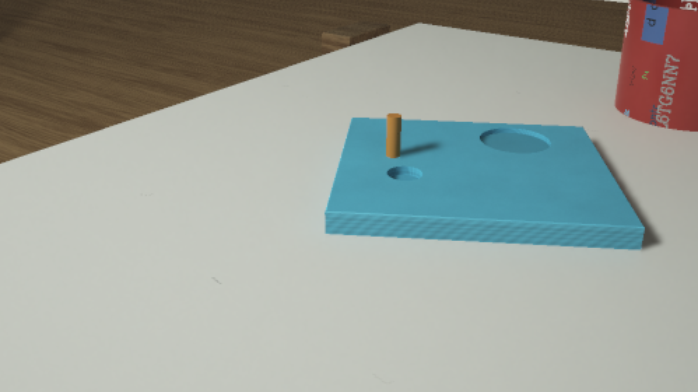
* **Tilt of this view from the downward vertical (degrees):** 64
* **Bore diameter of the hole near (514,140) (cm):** 4.2
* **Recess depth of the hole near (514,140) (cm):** 0.3
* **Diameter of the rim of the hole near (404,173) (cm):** 1.9
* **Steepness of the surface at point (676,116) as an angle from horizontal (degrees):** 89
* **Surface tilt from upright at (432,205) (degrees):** 90
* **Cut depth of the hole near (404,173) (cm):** 0.5
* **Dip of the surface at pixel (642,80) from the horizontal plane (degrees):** 89
